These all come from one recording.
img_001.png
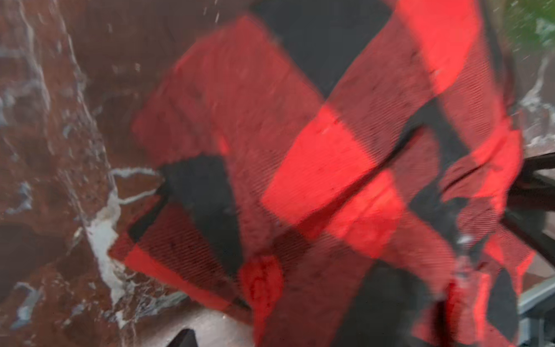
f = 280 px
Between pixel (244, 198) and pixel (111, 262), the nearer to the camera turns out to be pixel (244, 198).
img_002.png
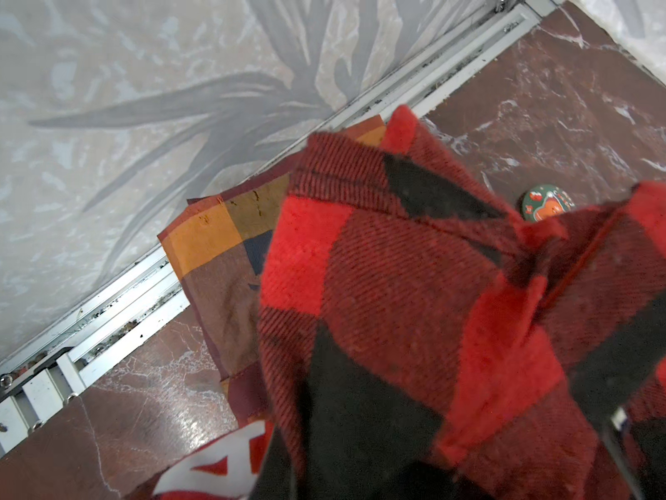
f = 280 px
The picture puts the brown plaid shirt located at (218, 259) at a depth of 20.5 cm.
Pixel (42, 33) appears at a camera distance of 11.3 cm.
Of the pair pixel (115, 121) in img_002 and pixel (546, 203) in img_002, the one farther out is pixel (546, 203) in img_002.
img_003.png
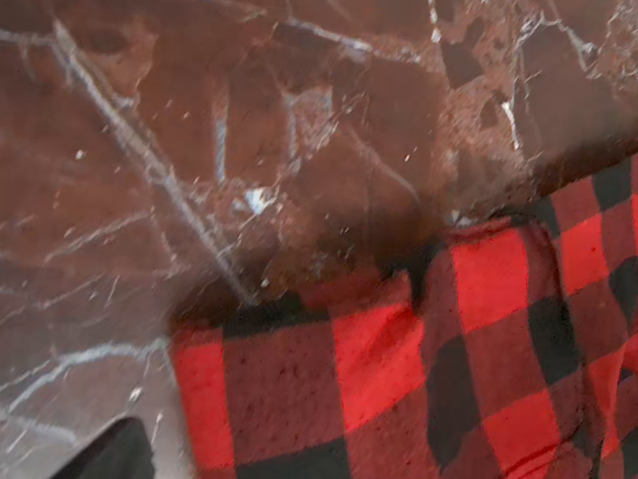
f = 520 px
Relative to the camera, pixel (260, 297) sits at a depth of 23.5 cm.
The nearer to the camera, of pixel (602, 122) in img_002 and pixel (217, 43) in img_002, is pixel (217, 43) in img_002.
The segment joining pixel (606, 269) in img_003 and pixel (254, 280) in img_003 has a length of 21.8 cm.
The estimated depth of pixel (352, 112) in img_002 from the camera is 33.3 cm.
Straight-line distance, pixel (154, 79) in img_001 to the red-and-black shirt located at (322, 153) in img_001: 8.4 cm.
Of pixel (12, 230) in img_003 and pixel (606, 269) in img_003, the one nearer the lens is pixel (12, 230) in img_003.
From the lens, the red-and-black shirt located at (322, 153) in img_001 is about 8.9 cm away.
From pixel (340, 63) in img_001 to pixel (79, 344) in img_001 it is 14.3 cm.
